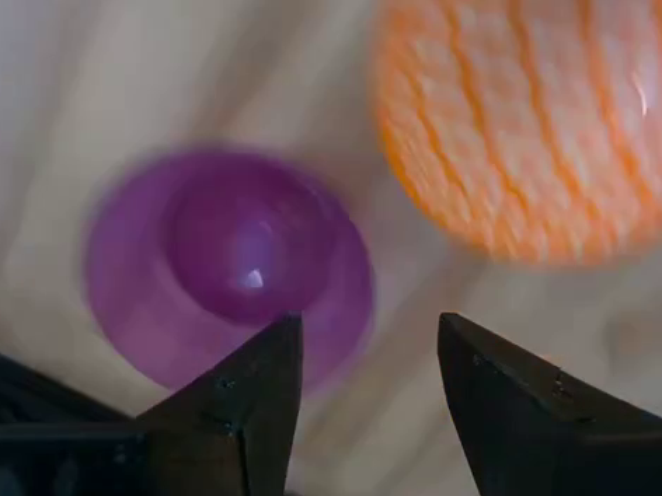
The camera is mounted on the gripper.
Give the depth of the point at column 279, row 411 relative to the camera.
Options: 1.3 centimetres | 2.4 centimetres | 7.8 centimetres | 4.3 centimetres
7.8 centimetres
The point at column 645, row 79 and the point at column 535, row 421: which is further from the camera?
Options: the point at column 645, row 79 | the point at column 535, row 421
the point at column 645, row 79
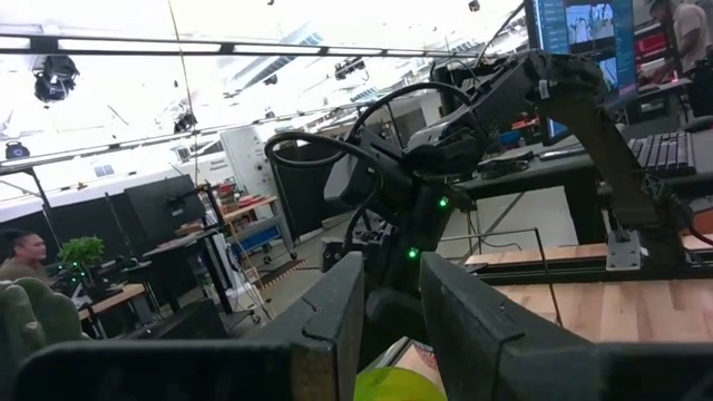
Give the depth of the point at column 230, row 45 relative to the camera.
Options: 389.2 centimetres | 261.5 centimetres | 862.3 centimetres | 579.3 centimetres
389.2 centimetres
The point at column 595, row 262 and the point at column 156, row 188: which is further from the camera?
Options: the point at column 156, row 188 | the point at column 595, row 262
the point at column 156, row 188
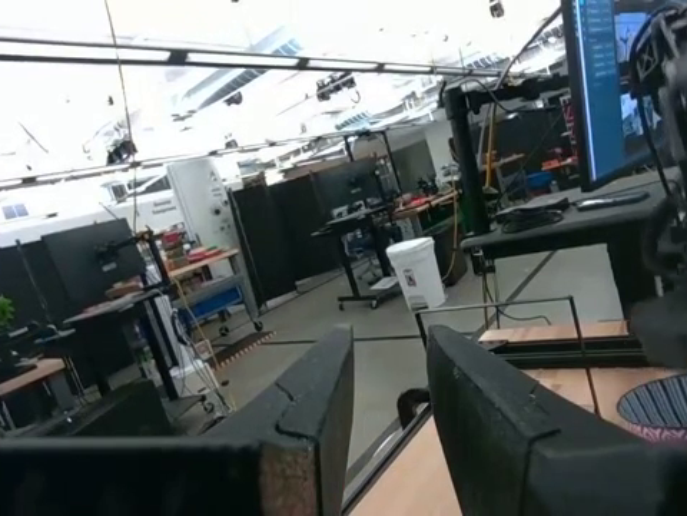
Give the depth of the point at column 314, row 265 relative to the camera.
Options: 1422.3 centimetres | 354.9 centimetres | 563.7 centimetres | 895.4 centimetres
563.7 centimetres
The point at column 461, row 291 and the point at column 547, row 218: which is further from the camera?
Options: the point at column 461, row 291 | the point at column 547, row 218
the point at column 461, row 291
